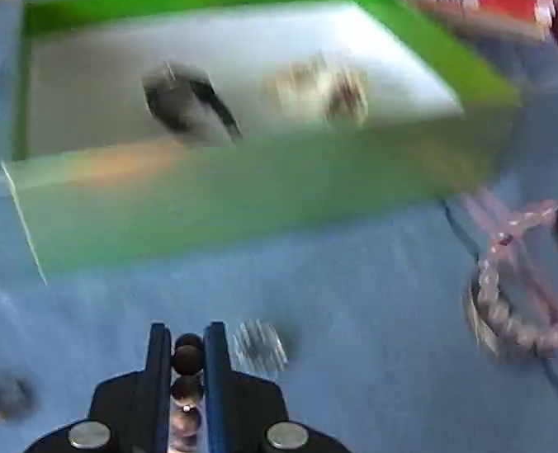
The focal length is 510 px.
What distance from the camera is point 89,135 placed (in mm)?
304

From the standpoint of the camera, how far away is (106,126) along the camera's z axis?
31.1 cm

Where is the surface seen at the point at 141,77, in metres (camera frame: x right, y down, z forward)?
(-0.097, -0.108, 0.345)

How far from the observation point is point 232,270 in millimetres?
255

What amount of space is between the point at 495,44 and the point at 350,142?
1.054 ft

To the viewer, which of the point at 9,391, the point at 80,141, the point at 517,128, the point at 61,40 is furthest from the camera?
the point at 517,128

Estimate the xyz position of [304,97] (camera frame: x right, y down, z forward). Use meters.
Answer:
(0.018, -0.084, 0.326)

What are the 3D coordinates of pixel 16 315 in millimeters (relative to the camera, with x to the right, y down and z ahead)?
(-125, 45, 218)

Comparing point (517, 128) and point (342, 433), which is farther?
point (517, 128)

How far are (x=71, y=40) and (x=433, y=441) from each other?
348mm

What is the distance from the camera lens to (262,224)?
0.843ft

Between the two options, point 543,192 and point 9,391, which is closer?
point 9,391

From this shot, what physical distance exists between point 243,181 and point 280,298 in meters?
0.060

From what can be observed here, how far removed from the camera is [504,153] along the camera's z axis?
33.9cm

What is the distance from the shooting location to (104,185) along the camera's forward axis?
7.91 inches

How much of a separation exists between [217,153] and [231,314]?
7.8 centimetres

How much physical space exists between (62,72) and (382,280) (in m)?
0.260

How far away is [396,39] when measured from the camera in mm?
370

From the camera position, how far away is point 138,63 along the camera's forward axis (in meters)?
0.357

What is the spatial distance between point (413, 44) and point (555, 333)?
225 millimetres

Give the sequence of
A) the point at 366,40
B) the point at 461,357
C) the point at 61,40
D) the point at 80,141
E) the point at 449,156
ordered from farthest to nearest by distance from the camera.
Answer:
the point at 366,40 > the point at 61,40 > the point at 80,141 > the point at 449,156 > the point at 461,357

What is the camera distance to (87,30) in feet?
1.109

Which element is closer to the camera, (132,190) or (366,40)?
(132,190)
